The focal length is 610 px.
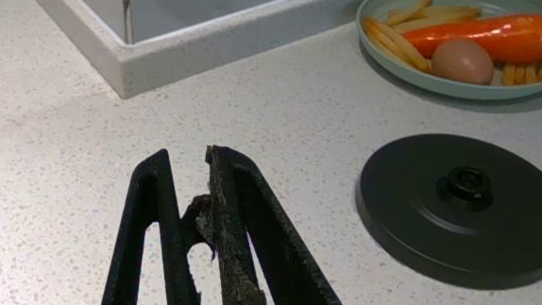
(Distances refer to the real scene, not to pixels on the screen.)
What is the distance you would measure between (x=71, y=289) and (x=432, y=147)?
29.6 cm

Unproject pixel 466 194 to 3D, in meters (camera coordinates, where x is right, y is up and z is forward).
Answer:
(0.133, -0.030, 0.456)

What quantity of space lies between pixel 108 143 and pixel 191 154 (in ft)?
0.232

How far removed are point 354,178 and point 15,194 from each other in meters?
0.262

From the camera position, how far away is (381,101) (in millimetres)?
572

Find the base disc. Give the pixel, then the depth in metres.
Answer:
[465,211], 0.455 metres

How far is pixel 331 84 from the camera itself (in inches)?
23.11

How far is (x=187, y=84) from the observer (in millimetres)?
569

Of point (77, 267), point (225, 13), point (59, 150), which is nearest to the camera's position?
point (77, 267)

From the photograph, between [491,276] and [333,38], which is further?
[333,38]

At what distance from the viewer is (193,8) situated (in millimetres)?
555

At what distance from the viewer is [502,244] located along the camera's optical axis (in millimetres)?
439

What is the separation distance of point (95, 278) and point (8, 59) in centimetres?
29.4

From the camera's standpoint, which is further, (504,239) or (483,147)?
(483,147)

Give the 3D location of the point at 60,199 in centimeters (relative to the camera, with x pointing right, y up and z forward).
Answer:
(-15.9, -3.6, 44.1)

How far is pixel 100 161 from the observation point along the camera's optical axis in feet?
1.564

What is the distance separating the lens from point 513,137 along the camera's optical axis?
1.804ft

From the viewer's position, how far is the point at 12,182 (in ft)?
1.475
